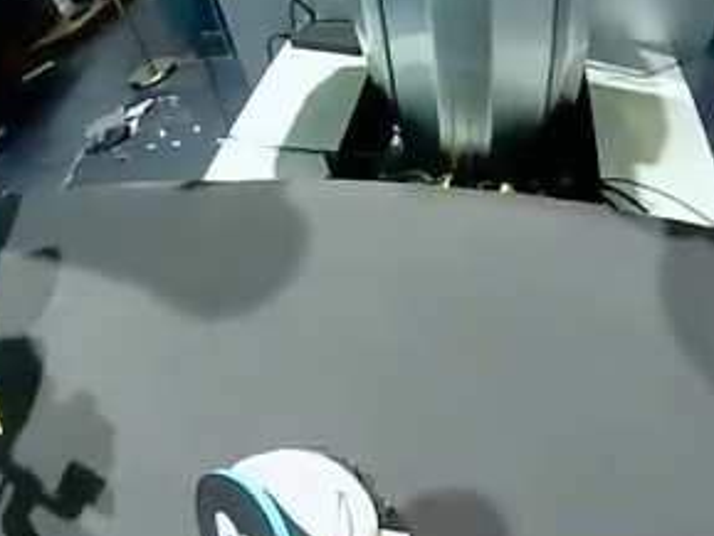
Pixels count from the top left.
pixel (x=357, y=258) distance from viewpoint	39.9cm
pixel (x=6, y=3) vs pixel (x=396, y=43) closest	Pixel (x=396, y=43)
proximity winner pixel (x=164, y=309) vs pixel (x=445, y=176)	Pixel (x=164, y=309)
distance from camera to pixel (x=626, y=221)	38.3cm
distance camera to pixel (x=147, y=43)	248.1cm
